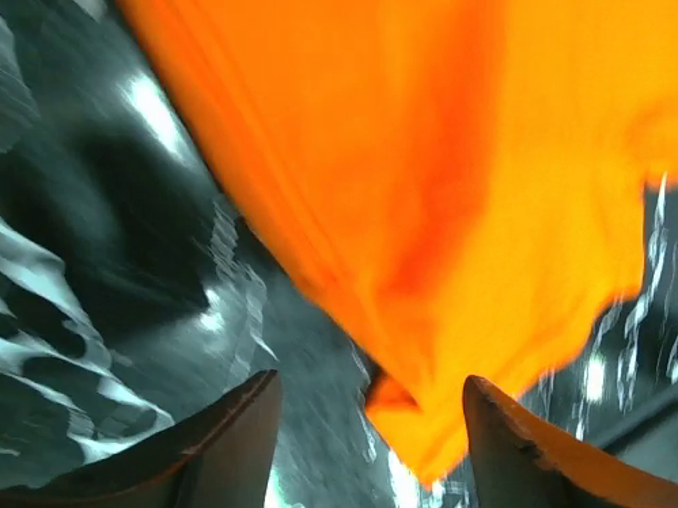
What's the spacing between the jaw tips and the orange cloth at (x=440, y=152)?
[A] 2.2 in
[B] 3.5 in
B

